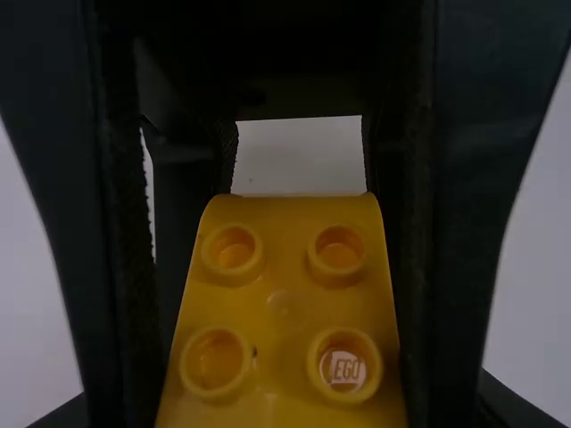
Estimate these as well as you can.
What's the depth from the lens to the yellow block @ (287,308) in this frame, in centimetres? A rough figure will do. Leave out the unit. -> 6
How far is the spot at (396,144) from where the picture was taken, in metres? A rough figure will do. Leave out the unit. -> 0.08
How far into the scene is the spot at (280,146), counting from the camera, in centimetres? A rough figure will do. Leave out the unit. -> 15
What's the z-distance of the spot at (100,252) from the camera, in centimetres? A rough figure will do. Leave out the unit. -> 4
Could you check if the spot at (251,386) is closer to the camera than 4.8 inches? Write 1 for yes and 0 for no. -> 1
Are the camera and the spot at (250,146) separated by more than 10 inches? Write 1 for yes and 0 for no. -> 0
